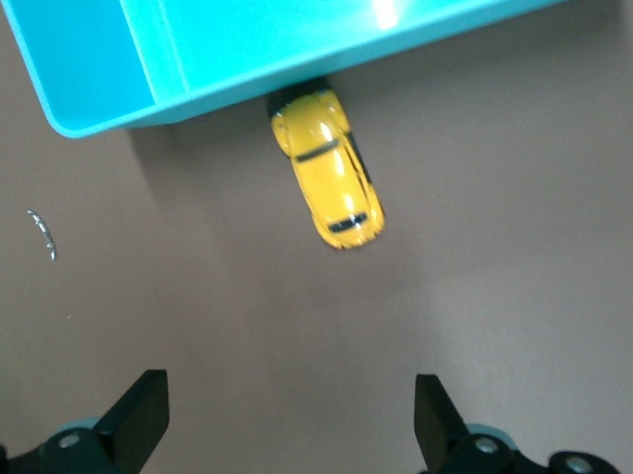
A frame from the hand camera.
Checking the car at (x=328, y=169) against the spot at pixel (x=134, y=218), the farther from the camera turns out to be the spot at pixel (x=134, y=218).
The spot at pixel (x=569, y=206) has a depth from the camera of 28 centimeters.
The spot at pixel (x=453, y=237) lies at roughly 30 centimeters from the camera.
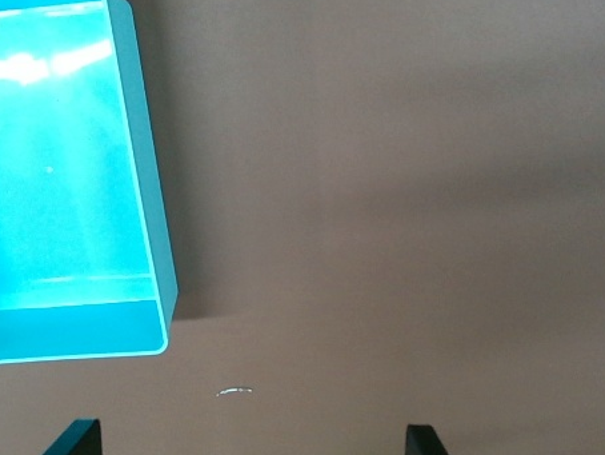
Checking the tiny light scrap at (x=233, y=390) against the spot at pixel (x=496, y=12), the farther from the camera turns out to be the tiny light scrap at (x=233, y=390).
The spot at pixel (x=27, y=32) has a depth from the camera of 48 centimeters.
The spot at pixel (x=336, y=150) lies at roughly 52 centimeters from the camera.
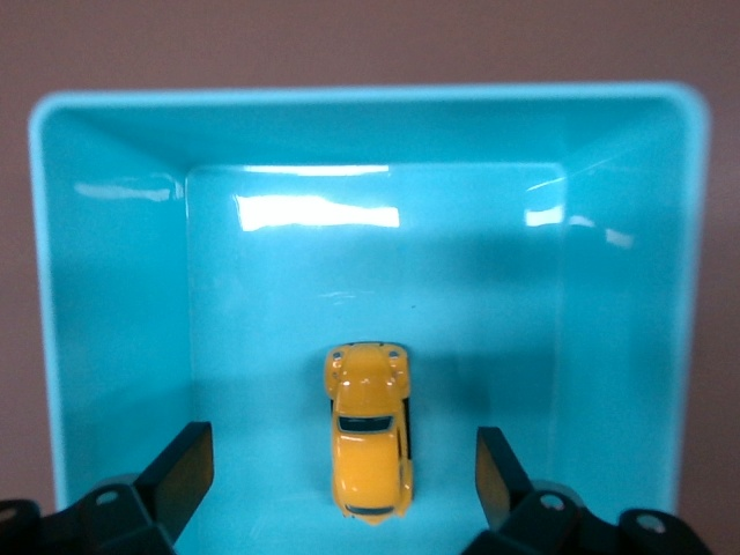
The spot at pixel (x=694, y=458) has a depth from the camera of 26 centimeters.
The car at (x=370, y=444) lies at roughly 24 centimeters from the camera.
